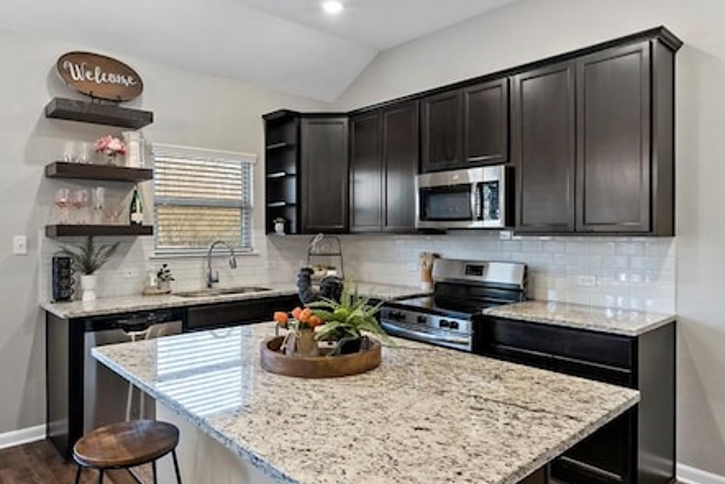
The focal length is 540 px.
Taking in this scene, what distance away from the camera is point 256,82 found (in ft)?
15.5

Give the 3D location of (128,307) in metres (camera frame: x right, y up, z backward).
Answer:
(-1.51, -0.42, -3.47)

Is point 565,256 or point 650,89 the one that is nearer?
point 650,89

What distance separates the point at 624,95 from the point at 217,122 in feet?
10.3

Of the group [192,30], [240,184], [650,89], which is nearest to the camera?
[650,89]

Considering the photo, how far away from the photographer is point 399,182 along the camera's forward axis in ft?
13.9

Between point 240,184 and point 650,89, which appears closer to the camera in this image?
point 650,89

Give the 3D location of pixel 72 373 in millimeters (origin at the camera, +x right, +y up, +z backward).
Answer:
(-1755, -789, -3269)

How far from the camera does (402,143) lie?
13.8 ft

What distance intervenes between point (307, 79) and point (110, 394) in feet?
10.1

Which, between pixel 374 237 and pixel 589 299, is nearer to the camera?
pixel 589 299

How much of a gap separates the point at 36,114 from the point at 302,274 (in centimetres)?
251

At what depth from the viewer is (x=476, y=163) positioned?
12.0 ft

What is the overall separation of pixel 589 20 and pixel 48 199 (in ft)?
12.6

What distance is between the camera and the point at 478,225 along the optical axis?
11.8 feet

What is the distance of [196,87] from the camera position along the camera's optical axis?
4377 mm

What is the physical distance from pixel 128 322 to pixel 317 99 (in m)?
2.80

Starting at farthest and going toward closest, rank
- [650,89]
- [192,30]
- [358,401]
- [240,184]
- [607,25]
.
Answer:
1. [240,184]
2. [192,30]
3. [607,25]
4. [650,89]
5. [358,401]

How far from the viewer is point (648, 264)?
3191 mm

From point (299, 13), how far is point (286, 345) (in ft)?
9.67

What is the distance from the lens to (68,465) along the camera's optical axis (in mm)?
3262

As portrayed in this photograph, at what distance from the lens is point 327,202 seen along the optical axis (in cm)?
474

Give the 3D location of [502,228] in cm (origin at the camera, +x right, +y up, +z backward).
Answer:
(90, 9, -347)
